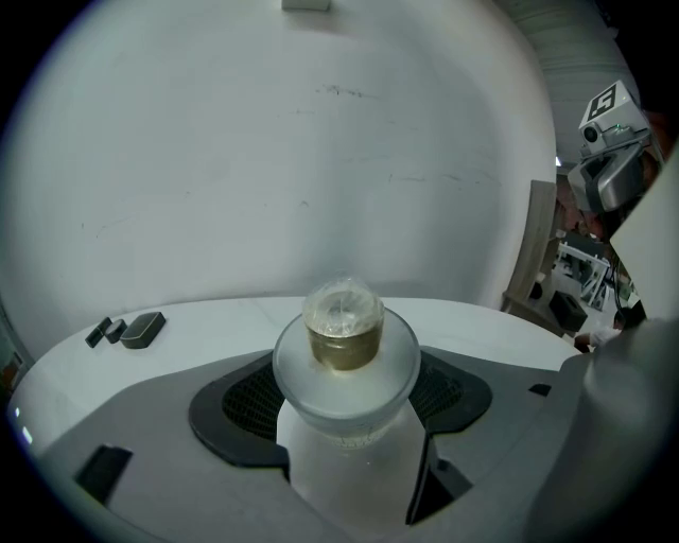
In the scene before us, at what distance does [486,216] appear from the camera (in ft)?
1.26

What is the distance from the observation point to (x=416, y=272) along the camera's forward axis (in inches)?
14.69

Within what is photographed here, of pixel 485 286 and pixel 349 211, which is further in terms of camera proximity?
pixel 485 286

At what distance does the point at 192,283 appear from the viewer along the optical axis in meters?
0.23

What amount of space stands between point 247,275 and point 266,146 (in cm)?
21.0

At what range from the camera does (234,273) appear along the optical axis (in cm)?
24.7

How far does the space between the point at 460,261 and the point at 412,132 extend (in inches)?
14.76

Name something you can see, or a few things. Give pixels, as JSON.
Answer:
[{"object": "small container", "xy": [343, 356]}]

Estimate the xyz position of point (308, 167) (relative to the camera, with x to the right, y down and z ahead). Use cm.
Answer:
(-5.2, -16.2, 22.0)

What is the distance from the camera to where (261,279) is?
26.6 centimetres

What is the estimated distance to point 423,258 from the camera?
0.36 meters

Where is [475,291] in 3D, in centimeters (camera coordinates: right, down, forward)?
(53.3, 7.9, 52.7)

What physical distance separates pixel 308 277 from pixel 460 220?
16.07 inches

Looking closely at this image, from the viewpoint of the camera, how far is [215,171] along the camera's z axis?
0.18 metres

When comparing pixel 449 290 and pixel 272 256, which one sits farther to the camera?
pixel 449 290

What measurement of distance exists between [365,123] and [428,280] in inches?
15.09

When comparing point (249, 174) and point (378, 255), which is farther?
point (378, 255)

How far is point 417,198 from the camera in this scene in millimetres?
296
